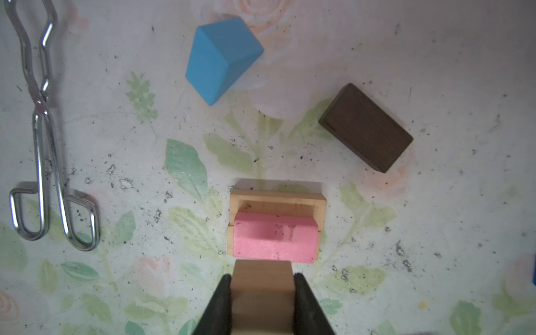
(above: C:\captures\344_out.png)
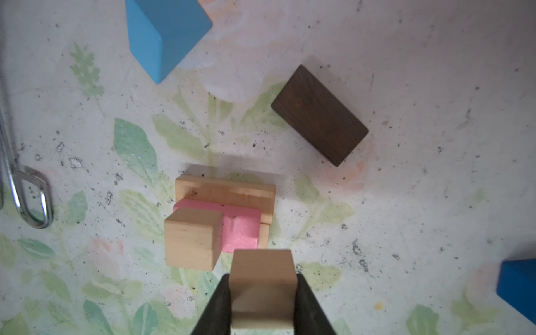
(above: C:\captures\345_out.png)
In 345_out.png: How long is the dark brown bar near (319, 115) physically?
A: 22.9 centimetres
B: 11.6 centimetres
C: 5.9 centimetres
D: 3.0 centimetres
C
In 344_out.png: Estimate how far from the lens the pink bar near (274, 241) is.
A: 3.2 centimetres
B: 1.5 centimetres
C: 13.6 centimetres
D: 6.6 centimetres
C
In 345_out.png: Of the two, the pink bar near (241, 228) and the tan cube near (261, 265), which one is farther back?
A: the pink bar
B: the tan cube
A
